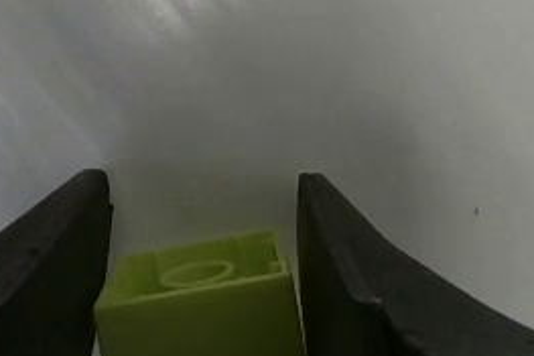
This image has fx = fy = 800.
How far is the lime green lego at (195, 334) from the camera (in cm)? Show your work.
Real size ≈ 2.9 cm
Opposite edges: (102, 351), (296, 317)
Size in the image = √((296 − 102)² + (351 − 317)²) = 197 px
Distance from the camera = focal length × real size ÷ size in the image = 800 × 2.9 ÷ 197 = 11.8 cm
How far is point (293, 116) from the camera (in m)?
0.150
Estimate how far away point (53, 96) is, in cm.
15.0
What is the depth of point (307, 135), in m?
0.150
